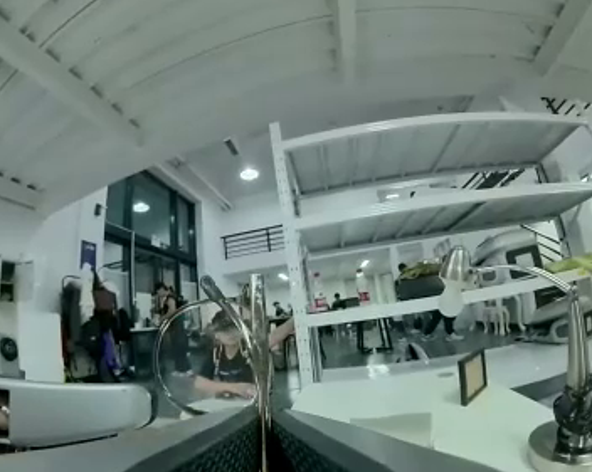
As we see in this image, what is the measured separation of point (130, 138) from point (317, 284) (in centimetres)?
209.4

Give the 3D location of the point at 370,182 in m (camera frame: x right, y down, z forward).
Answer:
(0.504, -0.368, 1.710)

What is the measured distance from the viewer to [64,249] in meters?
2.686

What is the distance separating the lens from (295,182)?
158.8cm

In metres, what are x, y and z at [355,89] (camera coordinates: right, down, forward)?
(0.499, -1.209, 1.993)

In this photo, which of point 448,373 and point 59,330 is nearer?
point 448,373

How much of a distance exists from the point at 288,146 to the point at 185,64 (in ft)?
4.046

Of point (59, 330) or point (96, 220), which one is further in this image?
point (96, 220)

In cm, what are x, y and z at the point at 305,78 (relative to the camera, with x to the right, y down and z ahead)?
(9.5, -131.1, 199.0)

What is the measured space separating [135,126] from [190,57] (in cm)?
88.3

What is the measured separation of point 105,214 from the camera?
3576mm

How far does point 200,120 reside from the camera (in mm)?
2102

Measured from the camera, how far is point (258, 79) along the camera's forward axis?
1948 millimetres

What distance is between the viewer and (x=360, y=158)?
143.9 centimetres

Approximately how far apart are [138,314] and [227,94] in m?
4.062

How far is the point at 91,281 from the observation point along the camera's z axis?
2.650 meters

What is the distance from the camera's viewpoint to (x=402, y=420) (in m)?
0.374

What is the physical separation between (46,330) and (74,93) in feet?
7.733

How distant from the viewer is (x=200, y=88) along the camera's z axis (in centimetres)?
189.5

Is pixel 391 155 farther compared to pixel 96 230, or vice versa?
pixel 96 230

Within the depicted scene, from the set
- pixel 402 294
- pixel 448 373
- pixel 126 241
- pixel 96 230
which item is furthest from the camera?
pixel 126 241

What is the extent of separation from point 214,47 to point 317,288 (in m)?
1.791

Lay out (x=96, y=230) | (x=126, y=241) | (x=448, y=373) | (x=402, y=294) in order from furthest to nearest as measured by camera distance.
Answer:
(x=126, y=241) > (x=96, y=230) > (x=402, y=294) > (x=448, y=373)
